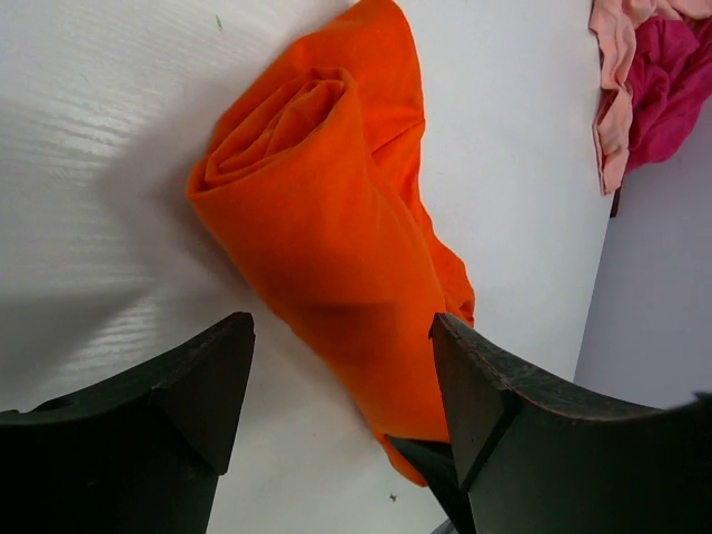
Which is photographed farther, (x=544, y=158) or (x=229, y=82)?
(x=544, y=158)

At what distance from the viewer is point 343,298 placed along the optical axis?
0.535 feet

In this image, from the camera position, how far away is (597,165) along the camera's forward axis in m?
0.584

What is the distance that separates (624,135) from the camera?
1.758 feet

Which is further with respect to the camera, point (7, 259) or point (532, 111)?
point (532, 111)

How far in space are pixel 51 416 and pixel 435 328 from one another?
107 mm

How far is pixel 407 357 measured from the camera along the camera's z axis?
18.8cm

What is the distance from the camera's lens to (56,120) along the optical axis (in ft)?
0.415

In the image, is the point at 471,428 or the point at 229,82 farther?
the point at 229,82

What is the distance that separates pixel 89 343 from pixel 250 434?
0.302 ft

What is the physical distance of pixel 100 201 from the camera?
140 mm

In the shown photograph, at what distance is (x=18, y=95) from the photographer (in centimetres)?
11.9

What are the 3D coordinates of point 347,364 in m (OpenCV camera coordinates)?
(-0.005, 0.039, 0.188)

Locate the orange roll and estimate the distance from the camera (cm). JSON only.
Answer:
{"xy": [323, 223], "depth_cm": 14.4}

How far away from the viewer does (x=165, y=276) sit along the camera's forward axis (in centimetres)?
16.1

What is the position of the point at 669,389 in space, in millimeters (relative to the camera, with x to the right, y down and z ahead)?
(498, 187, 691)

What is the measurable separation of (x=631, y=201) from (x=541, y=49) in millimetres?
464

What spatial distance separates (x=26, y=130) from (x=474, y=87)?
26.7cm
